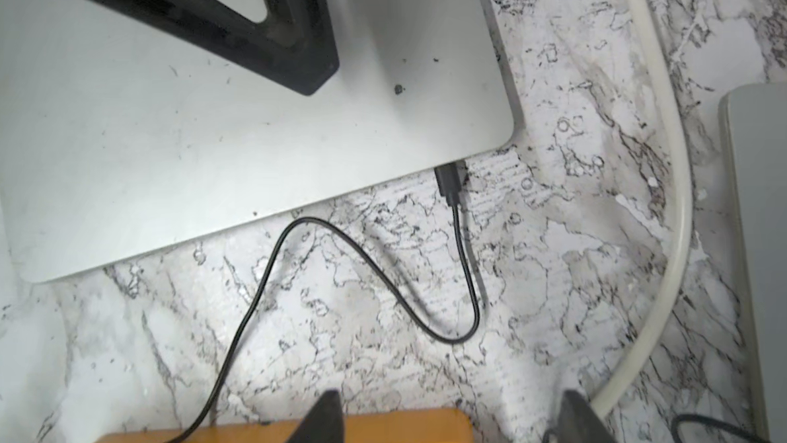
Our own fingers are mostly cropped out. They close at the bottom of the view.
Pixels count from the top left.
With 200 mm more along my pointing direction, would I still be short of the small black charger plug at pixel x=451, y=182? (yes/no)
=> no
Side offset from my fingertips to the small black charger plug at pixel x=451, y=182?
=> left 3 mm
